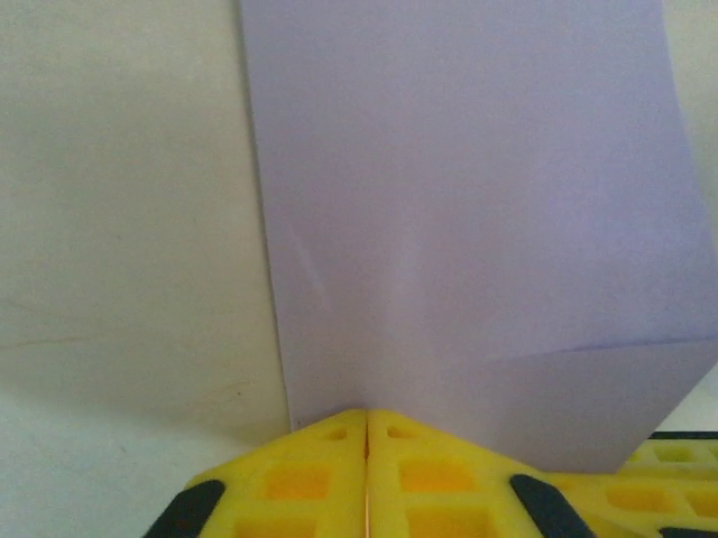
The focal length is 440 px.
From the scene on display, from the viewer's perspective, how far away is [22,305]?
0.064 meters

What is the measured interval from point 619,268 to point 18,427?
135mm

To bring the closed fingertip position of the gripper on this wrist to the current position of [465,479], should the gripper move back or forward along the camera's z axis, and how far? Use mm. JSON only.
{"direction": "back", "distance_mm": 25}

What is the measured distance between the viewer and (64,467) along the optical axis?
71mm

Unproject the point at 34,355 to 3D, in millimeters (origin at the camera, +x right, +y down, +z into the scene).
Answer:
(-49, 13, 66)

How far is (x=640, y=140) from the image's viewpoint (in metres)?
0.111

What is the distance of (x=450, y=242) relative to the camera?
94 mm

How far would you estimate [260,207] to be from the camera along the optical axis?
0.246 feet

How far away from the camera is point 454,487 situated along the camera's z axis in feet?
0.235

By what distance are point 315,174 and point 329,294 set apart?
2.3cm

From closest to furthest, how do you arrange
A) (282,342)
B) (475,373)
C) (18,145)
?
(18,145), (282,342), (475,373)

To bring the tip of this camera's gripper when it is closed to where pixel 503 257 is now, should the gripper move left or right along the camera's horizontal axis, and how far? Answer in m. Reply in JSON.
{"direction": "right", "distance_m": 0.031}

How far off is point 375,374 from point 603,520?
0.158ft

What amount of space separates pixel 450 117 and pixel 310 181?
0.032 meters

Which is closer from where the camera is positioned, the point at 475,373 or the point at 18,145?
the point at 18,145

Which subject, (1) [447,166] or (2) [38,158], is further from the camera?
(1) [447,166]

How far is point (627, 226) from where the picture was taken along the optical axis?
11.6 cm

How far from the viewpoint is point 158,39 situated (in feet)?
0.207

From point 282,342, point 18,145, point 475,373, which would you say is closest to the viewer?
point 18,145

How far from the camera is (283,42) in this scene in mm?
70

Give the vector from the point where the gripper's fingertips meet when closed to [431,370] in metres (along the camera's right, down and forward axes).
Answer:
(0.015, -0.012, 0.006)

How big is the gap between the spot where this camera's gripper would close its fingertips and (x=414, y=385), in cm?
1.5

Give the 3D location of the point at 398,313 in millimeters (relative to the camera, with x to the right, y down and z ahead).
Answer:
(8, 9, 93)

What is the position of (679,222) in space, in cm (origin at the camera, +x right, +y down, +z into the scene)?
(9.1, -1.3, 12.4)

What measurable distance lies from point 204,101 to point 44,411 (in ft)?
0.179

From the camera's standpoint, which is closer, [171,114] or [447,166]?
[171,114]

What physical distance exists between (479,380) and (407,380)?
20 millimetres
